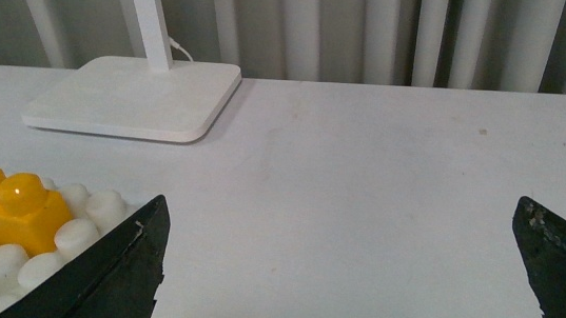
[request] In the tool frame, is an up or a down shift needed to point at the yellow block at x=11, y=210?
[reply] Down.
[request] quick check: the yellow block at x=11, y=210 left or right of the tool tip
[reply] Left.
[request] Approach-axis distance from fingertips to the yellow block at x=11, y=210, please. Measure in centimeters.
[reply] About 11.3 cm.
